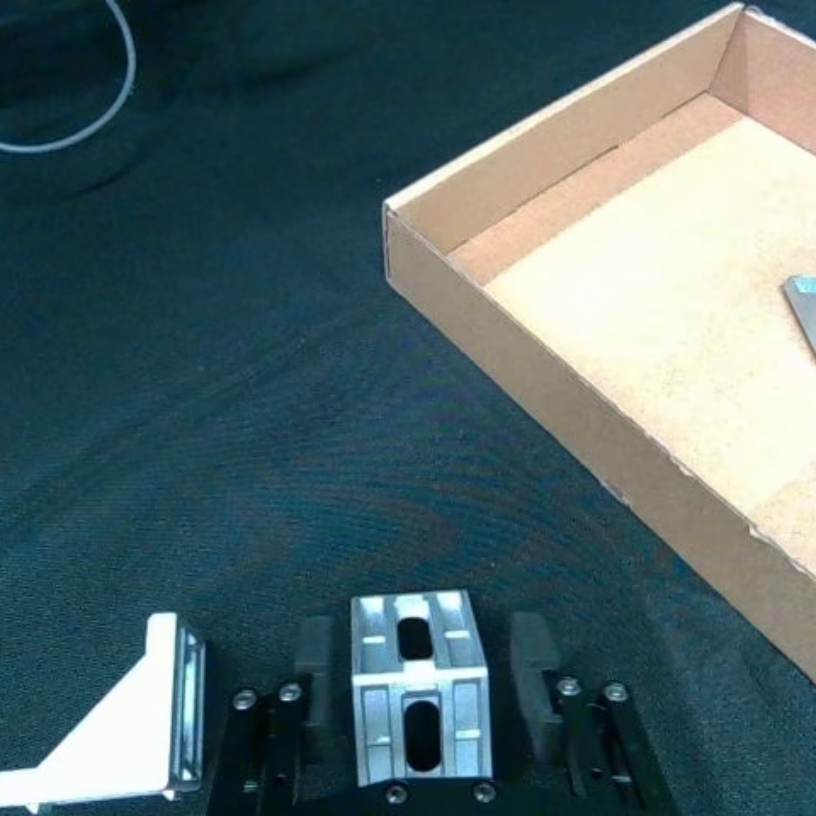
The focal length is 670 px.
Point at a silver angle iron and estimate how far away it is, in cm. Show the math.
Position in the image: (415, 679)
Opposite edges: (353, 691), (489, 683)
Size in the image = sqrt((489 - 353)^2 + (691 - 683)^2) = 136 px
Physical size ≈ 3.3 cm
Distance from the camera = focal length * physical size / size in the image = 670 * 3.3 / 136 = 16.3 cm
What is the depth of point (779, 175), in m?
0.292
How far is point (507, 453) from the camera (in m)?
0.226
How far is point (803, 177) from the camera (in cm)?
29.1
